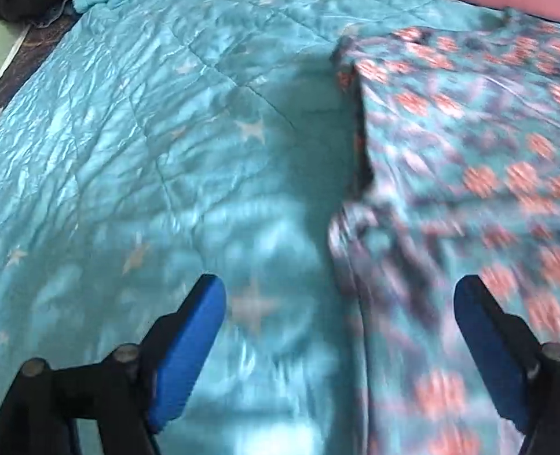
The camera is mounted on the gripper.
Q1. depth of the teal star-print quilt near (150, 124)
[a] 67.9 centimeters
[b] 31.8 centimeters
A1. [b] 31.8 centimeters

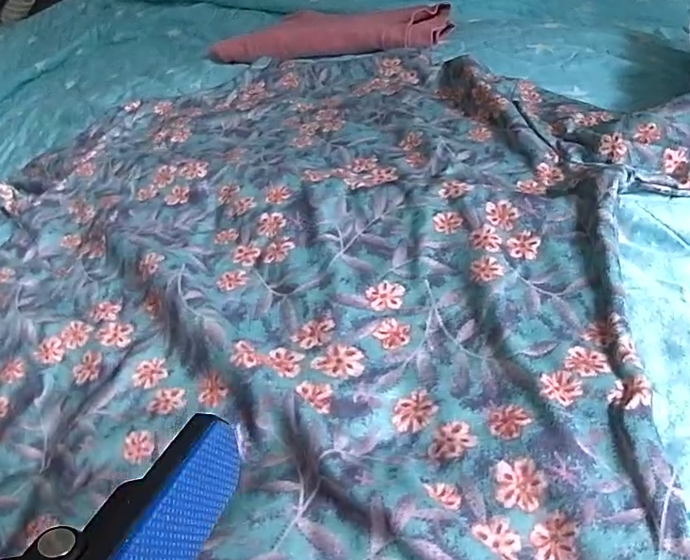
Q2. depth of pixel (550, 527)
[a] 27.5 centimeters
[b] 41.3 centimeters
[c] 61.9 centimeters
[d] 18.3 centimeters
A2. [d] 18.3 centimeters

